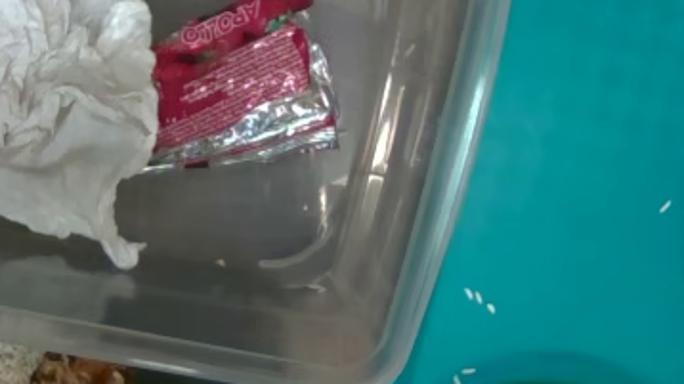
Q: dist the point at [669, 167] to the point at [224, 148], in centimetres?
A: 21.4
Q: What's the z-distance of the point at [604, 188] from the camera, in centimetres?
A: 30.3
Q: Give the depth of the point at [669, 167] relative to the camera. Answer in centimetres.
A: 30.7
